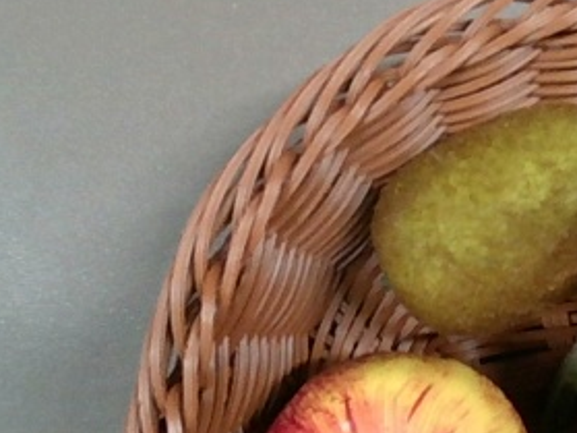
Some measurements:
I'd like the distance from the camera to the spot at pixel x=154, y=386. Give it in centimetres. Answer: Close to 17.8 cm.
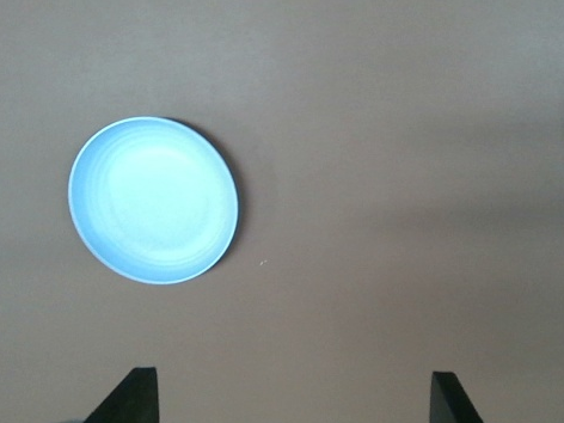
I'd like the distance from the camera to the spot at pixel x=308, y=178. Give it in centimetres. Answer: Close to 54.9 cm.
